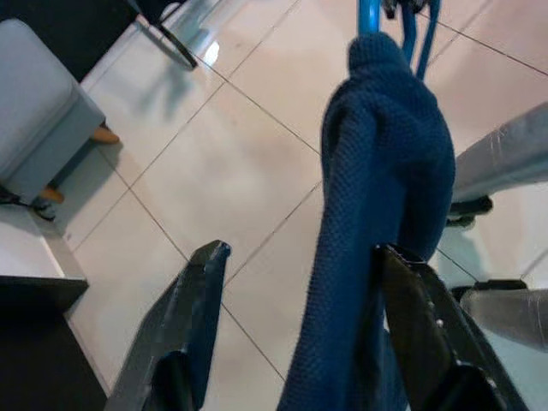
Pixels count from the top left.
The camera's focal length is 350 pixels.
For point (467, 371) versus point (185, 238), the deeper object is point (185, 238).
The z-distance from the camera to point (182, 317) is 7.5 centimetres.
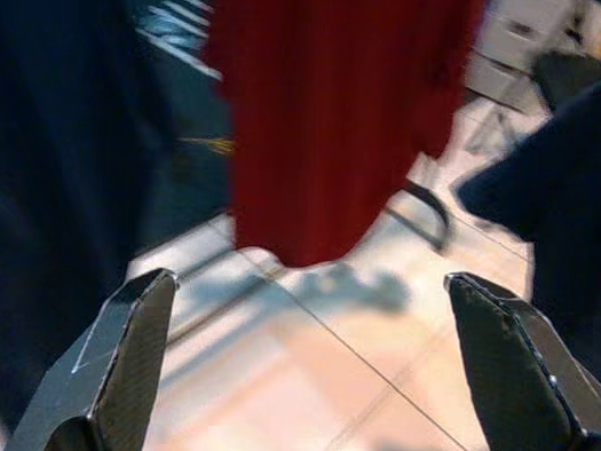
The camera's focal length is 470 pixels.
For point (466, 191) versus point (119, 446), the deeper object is point (466, 191).
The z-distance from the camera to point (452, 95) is 78.1 centimetres.
